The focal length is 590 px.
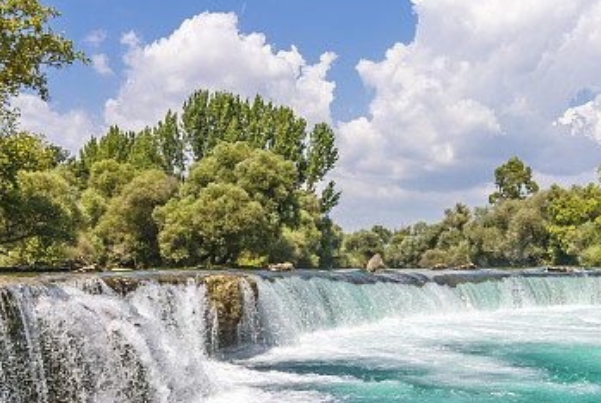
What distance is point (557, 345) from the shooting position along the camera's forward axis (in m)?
15.1

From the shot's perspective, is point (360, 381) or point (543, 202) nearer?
point (360, 381)

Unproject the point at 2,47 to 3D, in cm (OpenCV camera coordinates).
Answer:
(-702, -368, 1693)

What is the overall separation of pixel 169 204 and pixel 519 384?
95.3 ft

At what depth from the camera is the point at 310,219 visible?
144 feet

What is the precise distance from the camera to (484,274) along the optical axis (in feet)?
92.2

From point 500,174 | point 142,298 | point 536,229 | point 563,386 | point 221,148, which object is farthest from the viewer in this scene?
point 500,174

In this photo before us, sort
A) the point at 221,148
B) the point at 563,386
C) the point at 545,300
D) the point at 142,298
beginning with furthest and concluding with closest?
the point at 221,148
the point at 545,300
the point at 142,298
the point at 563,386

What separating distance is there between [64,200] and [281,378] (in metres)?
22.8

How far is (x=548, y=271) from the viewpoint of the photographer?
40.3 meters

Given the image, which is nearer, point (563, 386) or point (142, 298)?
point (563, 386)

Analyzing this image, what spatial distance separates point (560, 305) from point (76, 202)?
27348mm

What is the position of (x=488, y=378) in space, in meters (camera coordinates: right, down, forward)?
(3.84, 3.61, 11.19)

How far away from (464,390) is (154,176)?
3256 cm

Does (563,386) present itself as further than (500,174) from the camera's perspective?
No

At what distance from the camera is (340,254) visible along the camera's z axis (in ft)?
180

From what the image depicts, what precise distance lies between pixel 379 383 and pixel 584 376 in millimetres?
4265

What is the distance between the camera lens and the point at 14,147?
58.6 ft

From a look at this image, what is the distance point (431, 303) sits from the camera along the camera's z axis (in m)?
23.0

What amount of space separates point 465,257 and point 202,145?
29.5 meters

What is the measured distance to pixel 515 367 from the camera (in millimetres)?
12155

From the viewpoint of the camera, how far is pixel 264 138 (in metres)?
57.6

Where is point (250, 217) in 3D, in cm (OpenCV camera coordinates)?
(-248, 111, 3562)
